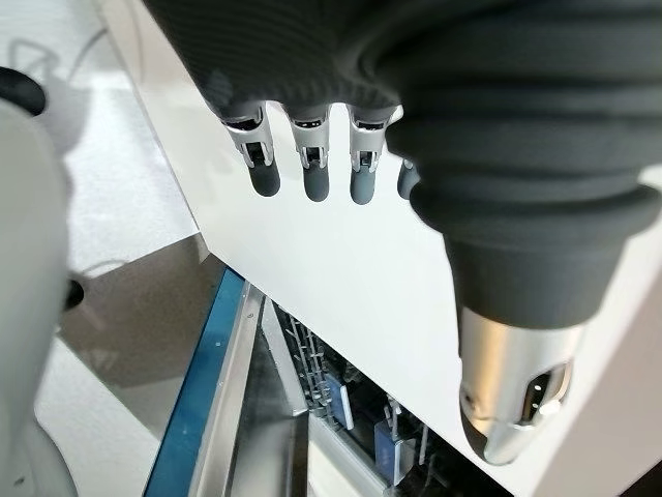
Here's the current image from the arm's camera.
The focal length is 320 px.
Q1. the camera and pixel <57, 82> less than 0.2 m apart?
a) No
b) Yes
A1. a) No

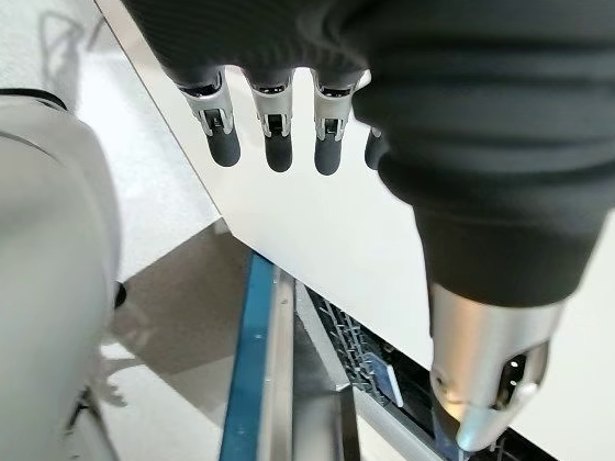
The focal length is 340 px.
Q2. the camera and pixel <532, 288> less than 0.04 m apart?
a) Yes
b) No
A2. b) No

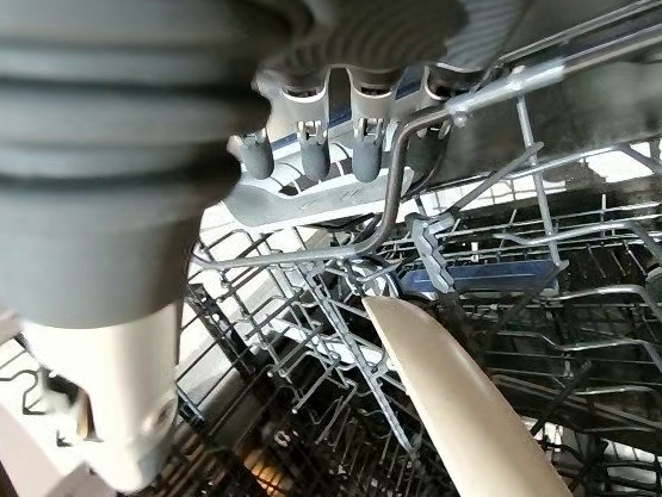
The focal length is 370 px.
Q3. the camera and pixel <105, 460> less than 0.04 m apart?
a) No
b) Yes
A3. a) No

